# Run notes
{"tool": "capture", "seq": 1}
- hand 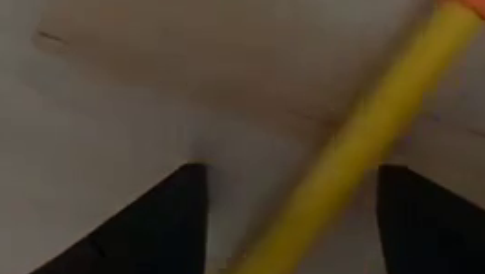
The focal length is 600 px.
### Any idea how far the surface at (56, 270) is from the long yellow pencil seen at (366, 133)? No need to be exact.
6 cm.

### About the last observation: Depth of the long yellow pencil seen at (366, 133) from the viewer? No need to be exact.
11 cm.

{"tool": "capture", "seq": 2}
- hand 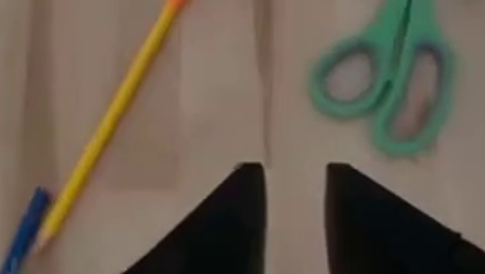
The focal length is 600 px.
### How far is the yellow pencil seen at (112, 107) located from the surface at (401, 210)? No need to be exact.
27 cm.

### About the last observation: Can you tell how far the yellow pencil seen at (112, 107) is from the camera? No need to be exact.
34 cm.

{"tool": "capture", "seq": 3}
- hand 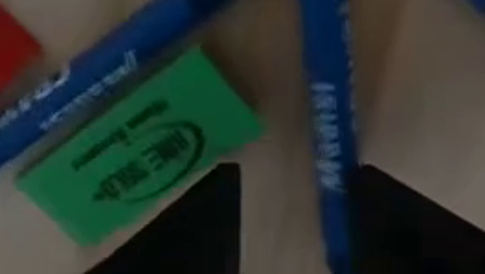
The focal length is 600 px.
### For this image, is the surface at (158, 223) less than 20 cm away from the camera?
Yes.

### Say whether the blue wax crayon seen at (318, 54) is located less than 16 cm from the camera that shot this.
Yes.

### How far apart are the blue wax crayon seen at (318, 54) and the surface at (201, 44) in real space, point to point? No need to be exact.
2 cm.

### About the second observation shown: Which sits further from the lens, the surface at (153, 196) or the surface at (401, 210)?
The surface at (153, 196).

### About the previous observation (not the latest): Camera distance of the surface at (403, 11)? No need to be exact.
34 cm.

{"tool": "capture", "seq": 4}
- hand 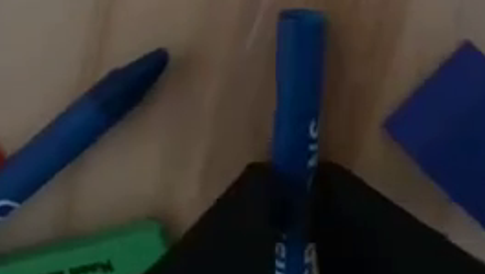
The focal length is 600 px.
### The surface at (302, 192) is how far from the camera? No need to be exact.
9 cm.

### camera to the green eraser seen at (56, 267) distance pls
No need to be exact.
9 cm.

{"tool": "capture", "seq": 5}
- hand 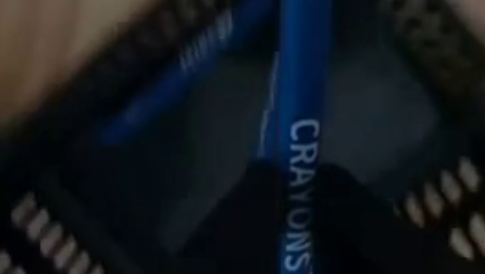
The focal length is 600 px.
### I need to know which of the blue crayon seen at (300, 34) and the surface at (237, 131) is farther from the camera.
The surface at (237, 131).

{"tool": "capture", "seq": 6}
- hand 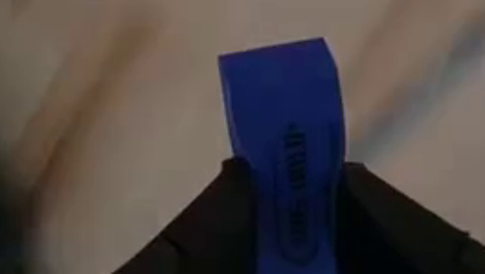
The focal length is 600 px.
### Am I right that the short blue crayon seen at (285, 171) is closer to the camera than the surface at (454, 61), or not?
Yes.

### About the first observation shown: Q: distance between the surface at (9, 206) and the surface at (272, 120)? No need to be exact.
5 cm.

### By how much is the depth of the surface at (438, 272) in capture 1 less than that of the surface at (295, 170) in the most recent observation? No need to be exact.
2 cm.

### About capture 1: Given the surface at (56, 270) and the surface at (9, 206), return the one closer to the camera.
The surface at (56, 270).

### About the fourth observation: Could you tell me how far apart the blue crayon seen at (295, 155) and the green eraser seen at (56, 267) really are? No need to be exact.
4 cm.

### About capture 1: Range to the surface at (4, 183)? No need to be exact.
11 cm.

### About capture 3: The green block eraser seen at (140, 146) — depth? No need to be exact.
11 cm.

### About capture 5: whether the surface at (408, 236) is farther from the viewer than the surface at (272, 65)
No.

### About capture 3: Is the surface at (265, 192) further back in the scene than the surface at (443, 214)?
Yes.

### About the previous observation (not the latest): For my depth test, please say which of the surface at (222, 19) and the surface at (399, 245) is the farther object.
The surface at (222, 19).

